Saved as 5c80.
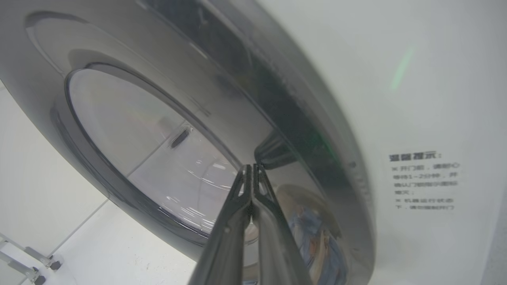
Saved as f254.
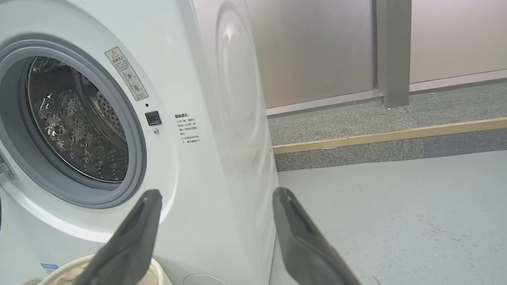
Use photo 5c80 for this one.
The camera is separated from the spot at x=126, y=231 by 46.9 inches.
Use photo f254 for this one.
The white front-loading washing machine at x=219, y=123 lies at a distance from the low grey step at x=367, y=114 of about 36.6 inches.
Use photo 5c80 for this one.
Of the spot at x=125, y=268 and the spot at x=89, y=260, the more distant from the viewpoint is the spot at x=89, y=260.
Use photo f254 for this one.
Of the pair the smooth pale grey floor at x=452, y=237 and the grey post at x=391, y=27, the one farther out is the grey post.
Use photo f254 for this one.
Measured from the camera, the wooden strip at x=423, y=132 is 40.4 inches away.
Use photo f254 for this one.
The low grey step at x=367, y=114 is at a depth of 47.7 inches.
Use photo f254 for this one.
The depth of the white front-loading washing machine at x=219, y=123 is 17.3 inches.
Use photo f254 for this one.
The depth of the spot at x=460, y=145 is 40.2 inches.
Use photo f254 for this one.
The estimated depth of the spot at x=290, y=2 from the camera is 46.9 inches.
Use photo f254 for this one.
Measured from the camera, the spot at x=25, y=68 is 19.3 inches away.
